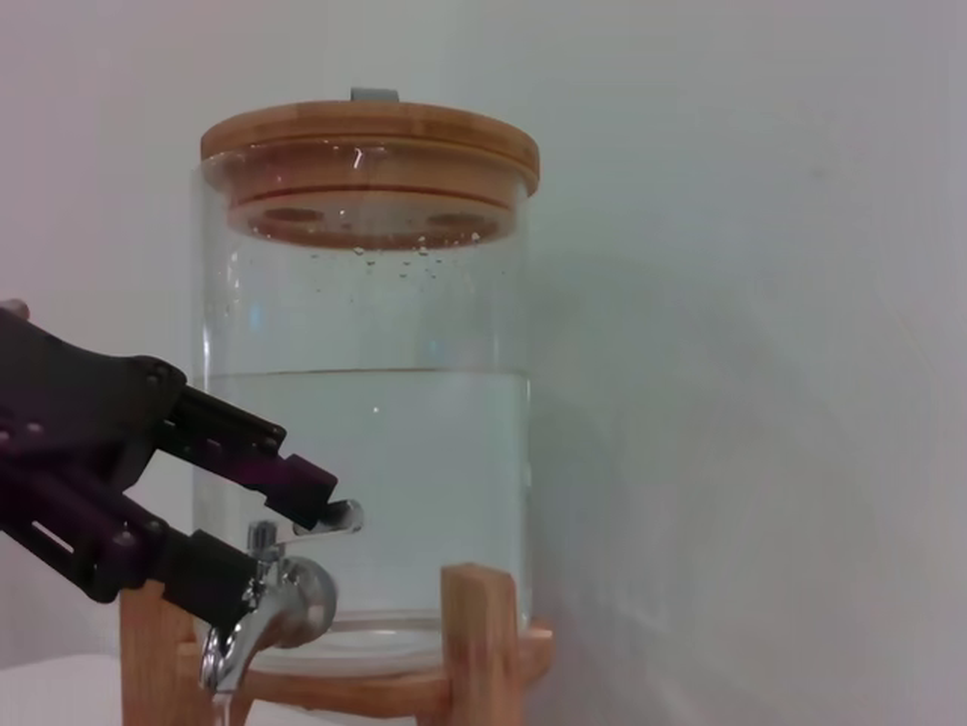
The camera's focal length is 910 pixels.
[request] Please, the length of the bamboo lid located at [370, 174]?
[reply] Around 14.3 centimeters, longest side.
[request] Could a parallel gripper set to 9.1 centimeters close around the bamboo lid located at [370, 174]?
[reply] Yes
